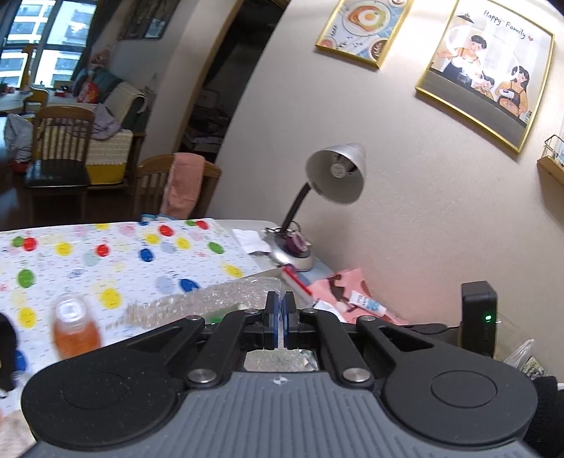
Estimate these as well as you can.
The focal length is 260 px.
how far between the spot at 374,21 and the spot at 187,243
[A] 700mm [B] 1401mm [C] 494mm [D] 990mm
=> [D] 990mm
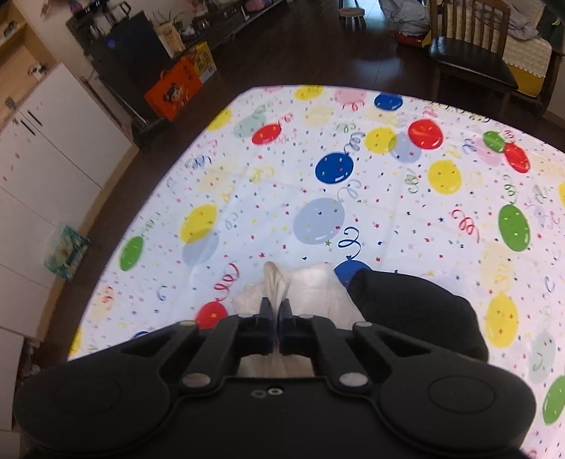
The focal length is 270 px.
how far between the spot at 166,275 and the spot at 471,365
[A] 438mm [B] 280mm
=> [B] 280mm
